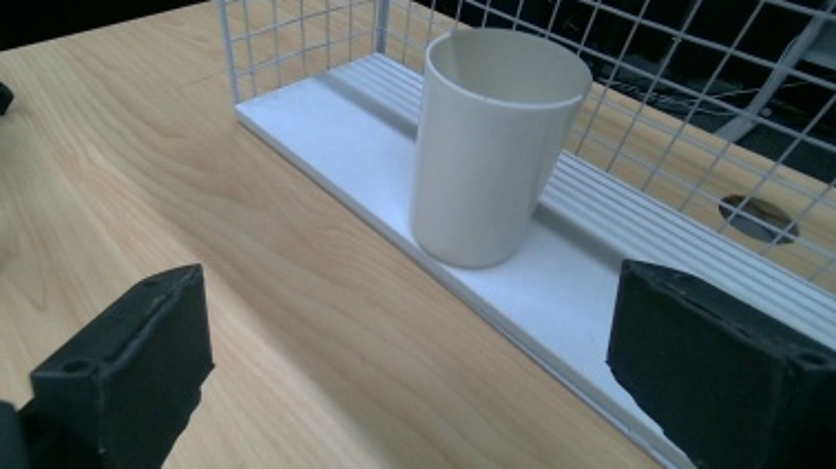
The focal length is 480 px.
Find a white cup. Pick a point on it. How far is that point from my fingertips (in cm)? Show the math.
Where the fingertips would meet: pixel (404, 277), depth ≈ 11.2 cm
White cup: pixel (509, 82), depth ≈ 24.3 cm
Ahead = object depth - fingertip depth = 24.3 - 11.2 = 13.1 cm
Right of the fingertips ≈ 6.4 cm
Down from the fingertips ≈ -9.1 cm
Straight-line distance = sqrt(ahead^2 + right^2 + down^2) = sqrt(13.1^2 + 6.4^2 + (-9.1)^2) = 17.2 cm
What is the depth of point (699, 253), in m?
0.28
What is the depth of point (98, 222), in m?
0.30
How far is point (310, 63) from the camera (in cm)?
44.8
